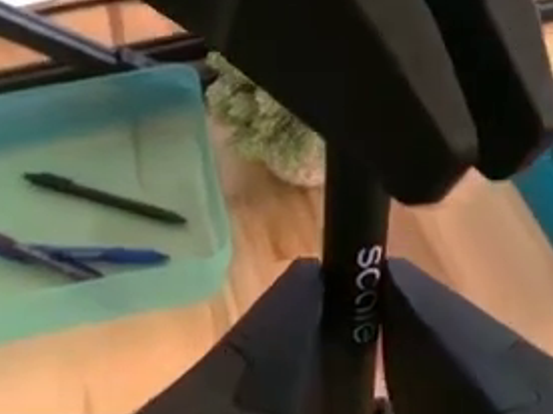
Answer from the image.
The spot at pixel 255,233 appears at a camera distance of 514 millimetres.
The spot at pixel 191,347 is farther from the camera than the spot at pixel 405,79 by 377 millimetres.
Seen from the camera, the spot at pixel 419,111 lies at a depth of 85 millimetres.
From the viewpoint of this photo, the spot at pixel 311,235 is 511 millimetres away.
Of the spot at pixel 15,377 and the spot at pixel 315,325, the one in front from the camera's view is the spot at pixel 315,325.
